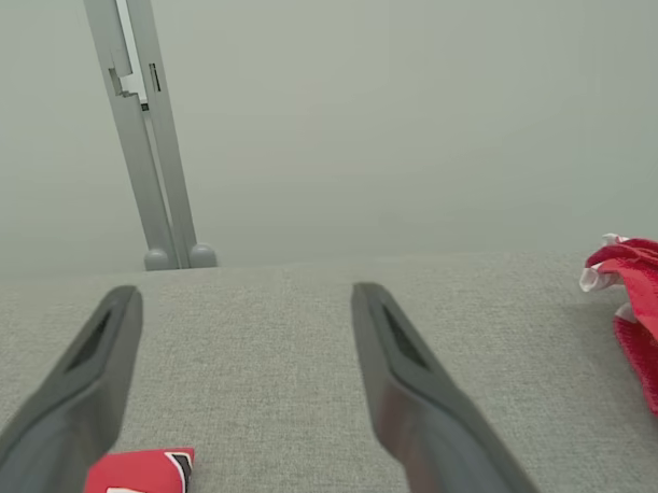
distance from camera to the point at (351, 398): 29 cm
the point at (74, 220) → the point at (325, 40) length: 43 cm
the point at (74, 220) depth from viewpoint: 74 cm
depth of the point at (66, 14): 62 cm
